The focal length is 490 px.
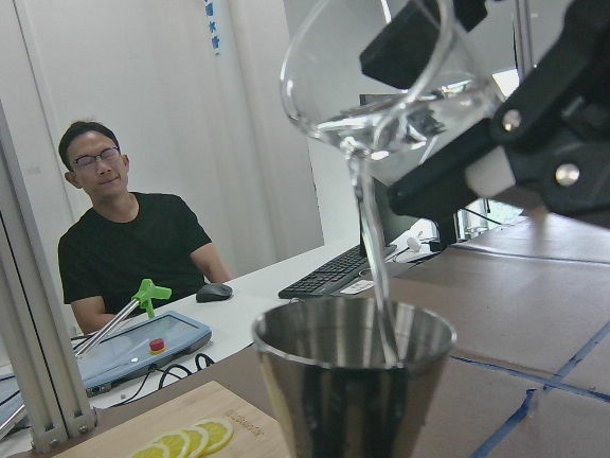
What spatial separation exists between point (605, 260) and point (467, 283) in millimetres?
237

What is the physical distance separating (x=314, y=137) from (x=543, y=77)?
0.198ft

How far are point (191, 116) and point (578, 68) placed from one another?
111.70 inches

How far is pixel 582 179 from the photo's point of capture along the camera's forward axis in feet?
0.321

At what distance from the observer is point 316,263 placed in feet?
5.053

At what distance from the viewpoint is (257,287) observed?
1395mm

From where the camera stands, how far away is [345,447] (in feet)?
0.569

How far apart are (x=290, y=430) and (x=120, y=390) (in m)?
0.831

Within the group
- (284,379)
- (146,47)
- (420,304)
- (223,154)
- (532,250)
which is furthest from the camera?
(223,154)

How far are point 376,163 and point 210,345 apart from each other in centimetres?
97.3

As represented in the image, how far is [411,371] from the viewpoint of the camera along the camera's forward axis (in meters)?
0.174

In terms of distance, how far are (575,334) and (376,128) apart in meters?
0.609

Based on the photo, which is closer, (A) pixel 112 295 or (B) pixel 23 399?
(B) pixel 23 399

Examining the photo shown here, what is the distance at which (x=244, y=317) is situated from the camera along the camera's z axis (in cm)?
118.0

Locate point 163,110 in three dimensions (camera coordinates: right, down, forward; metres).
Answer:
(-0.763, -0.637, 2.678)

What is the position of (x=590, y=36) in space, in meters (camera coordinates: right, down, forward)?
(0.057, -0.038, 0.098)

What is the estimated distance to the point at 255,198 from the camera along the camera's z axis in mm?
2772

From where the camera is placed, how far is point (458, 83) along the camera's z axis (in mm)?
120

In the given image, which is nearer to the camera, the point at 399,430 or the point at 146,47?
the point at 399,430

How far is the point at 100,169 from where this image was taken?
5.062 feet

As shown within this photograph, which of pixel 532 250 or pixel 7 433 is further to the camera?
pixel 532 250

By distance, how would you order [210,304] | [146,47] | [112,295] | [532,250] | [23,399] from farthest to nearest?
[146,47] > [112,295] > [210,304] > [532,250] > [23,399]

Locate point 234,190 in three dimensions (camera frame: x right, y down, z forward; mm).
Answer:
(-409, -224, 2870)
